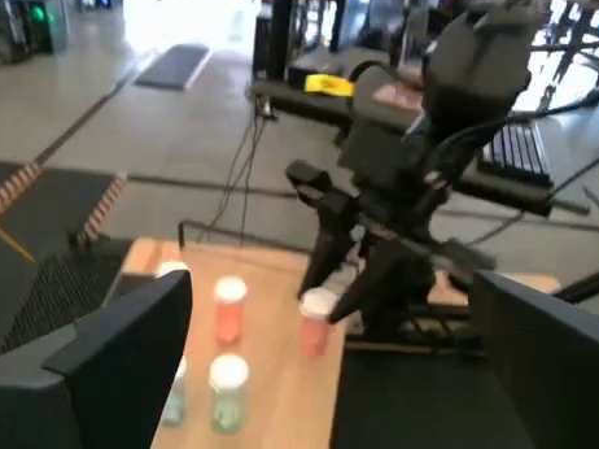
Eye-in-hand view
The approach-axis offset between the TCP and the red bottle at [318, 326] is 189 mm.
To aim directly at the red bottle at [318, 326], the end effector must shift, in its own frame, down.
